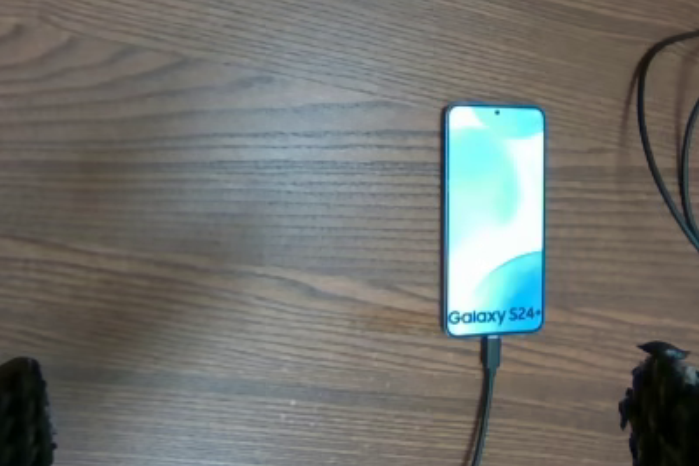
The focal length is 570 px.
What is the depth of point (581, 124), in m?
0.413
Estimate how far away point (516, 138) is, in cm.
39.0
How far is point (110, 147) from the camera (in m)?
0.337
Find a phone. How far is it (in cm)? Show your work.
Position in the image: (493, 135)
Edge pixels: (493, 105), (493, 334)
Size in the image = 334 - 105 = 229 px
True size ~ 15.7 cm
Depth = focal length * true size / size in the image = 570 * 15.7 / 229 = 39.1 cm
